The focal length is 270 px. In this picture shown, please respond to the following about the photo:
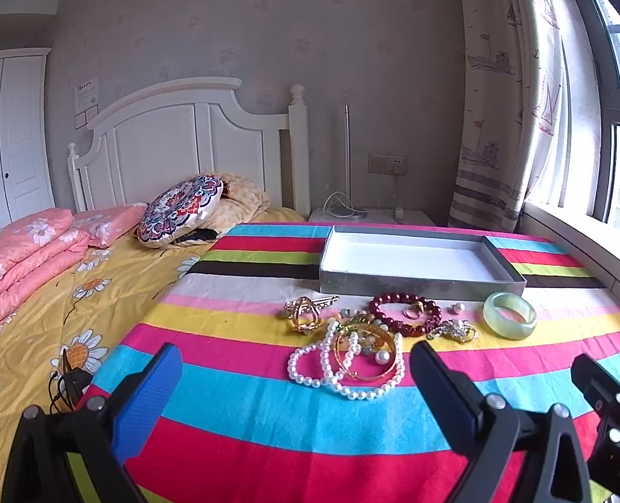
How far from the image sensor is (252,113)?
112.1 cm

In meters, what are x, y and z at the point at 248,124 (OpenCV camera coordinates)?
(-0.265, -0.572, 1.106)

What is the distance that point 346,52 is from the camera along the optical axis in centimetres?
96.6

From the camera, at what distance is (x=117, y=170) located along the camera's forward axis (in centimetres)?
124.6

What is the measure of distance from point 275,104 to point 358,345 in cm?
115.1

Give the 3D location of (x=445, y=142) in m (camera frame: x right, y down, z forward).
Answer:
(0.623, -0.504, 1.077)

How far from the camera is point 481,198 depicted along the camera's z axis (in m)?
0.830

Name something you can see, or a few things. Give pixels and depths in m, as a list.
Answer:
- pearls (342, 371): 0.223 m

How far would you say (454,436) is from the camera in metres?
0.062

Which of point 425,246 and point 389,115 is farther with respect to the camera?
point 389,115

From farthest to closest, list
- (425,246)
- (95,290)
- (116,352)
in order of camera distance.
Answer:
(95,290) → (425,246) → (116,352)

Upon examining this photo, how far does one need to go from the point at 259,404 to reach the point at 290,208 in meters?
1.097

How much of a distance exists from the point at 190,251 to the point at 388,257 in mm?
707

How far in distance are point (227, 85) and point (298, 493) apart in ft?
4.381

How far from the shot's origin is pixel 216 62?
1.027 metres

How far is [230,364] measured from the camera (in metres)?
0.238

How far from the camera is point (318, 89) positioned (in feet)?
3.454

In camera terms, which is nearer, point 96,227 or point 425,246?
point 425,246
